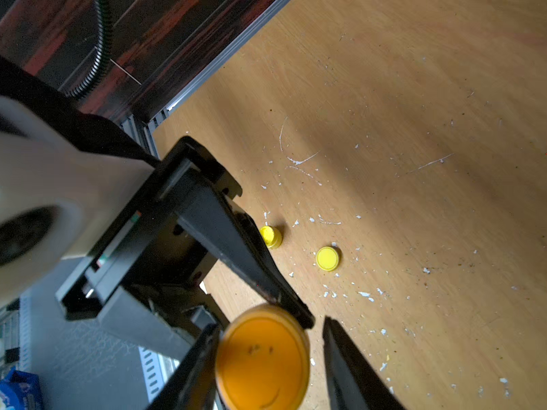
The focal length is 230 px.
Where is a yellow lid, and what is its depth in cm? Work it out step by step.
Position in the image: (263, 355)
Endpoints: (216, 357), (308, 357)
Apparent size = 308 - 216 = 92 px
True size: about 3.2 cm
Distance from the camera = focal length * true size / apparent size = 230 * 3.2 / 92 = 8.0 cm
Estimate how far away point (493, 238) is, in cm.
27.2
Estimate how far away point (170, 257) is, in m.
0.12
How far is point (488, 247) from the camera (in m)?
0.27
